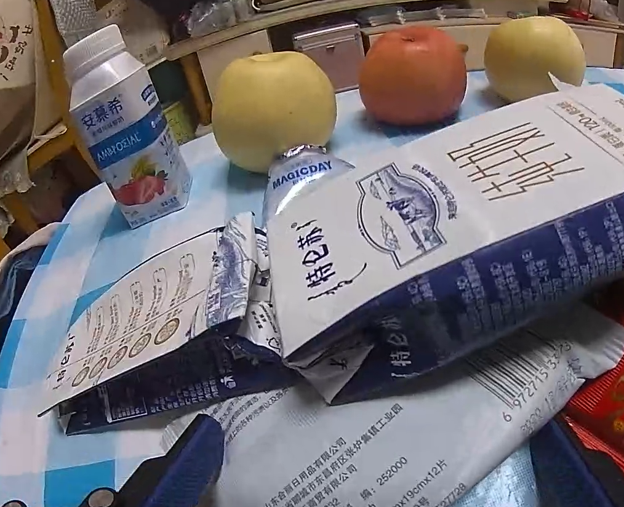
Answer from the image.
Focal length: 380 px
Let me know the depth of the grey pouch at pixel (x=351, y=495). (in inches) ~3.1 inches
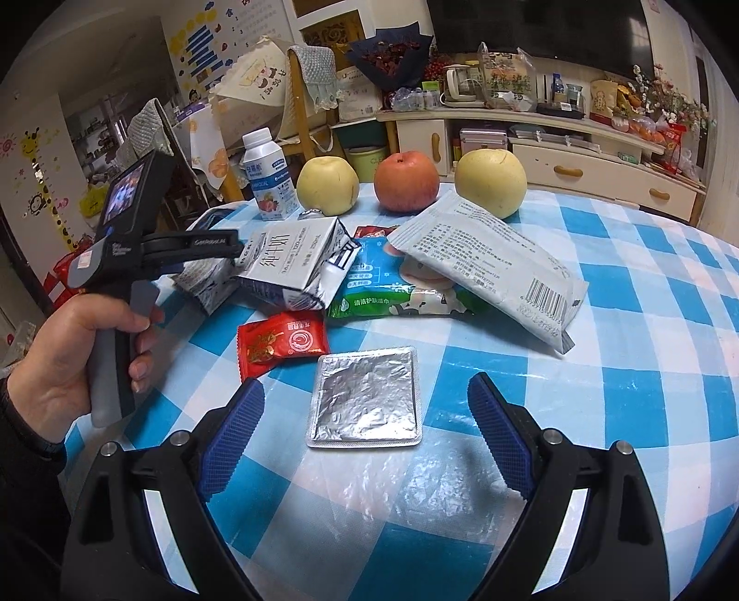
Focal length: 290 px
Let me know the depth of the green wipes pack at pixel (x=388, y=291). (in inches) ~7.5 inches
